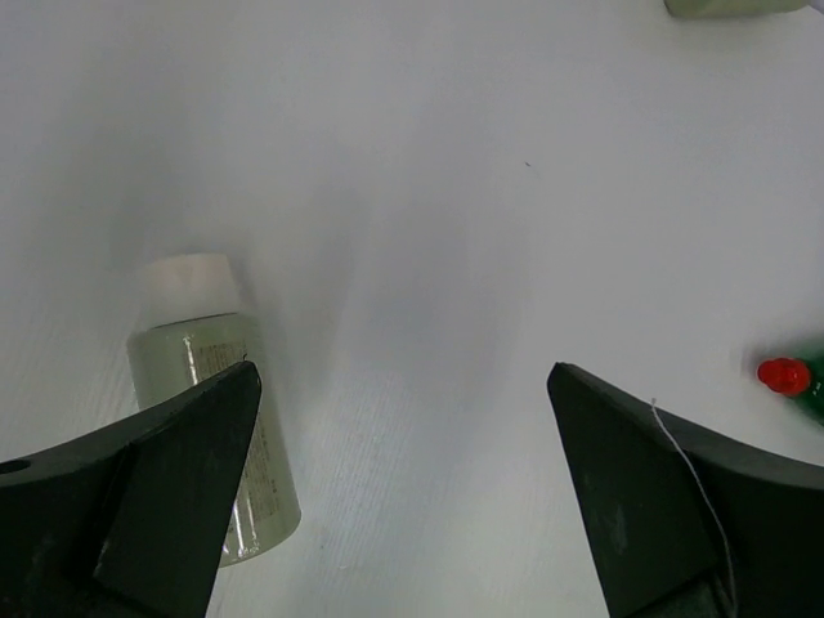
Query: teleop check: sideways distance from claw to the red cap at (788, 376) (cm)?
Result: Laterally, the red cap at (788, 376) lies away from the gripper tips by 30.5 centimeters to the right.
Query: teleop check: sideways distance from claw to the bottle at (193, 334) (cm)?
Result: Laterally, the bottle at (193, 334) lies away from the gripper tips by 10.6 centimeters to the left.
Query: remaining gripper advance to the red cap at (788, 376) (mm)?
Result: The axial distance from the jaws to the red cap at (788, 376) is 142 millimeters.
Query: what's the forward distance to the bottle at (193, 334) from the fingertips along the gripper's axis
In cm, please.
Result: In the pointing direction, the distance still to close between the jaws and the bottle at (193, 334) is 6.8 centimeters.
